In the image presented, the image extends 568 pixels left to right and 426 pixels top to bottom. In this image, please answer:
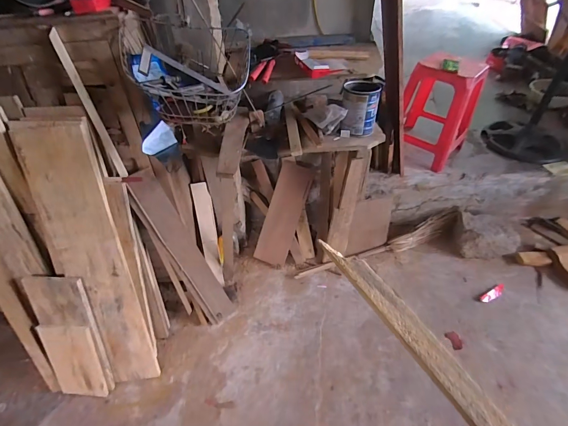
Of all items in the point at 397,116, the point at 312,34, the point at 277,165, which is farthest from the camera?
the point at 277,165

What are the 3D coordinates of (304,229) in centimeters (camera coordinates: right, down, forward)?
(10.6, 8.6, 168.9)

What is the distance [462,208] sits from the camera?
1865 millimetres

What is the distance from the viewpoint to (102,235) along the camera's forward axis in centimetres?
104.5

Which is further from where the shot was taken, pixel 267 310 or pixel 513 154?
pixel 513 154

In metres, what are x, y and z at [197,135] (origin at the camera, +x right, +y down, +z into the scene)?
(-0.353, -0.314, 1.301)

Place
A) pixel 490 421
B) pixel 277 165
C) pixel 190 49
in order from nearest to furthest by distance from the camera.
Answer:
pixel 490 421 → pixel 190 49 → pixel 277 165

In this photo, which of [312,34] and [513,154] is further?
[513,154]

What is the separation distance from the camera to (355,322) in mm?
1474

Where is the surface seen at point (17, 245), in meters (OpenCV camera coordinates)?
(-0.890, 0.109, 1.068)

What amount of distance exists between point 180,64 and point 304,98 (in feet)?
1.818

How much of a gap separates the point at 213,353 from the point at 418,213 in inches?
52.24

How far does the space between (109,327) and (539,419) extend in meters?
1.682

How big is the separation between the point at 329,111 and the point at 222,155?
414mm

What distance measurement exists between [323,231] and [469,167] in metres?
0.886

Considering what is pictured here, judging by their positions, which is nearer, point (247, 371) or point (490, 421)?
point (490, 421)

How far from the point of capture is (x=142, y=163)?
1.125 metres

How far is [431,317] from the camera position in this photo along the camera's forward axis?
155.0 cm

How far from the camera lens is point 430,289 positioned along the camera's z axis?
156.1cm

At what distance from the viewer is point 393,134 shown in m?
1.459

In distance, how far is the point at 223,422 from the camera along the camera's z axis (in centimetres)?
119.8

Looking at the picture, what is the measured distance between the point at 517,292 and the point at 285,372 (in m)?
1.228

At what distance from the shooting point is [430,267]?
1752 mm
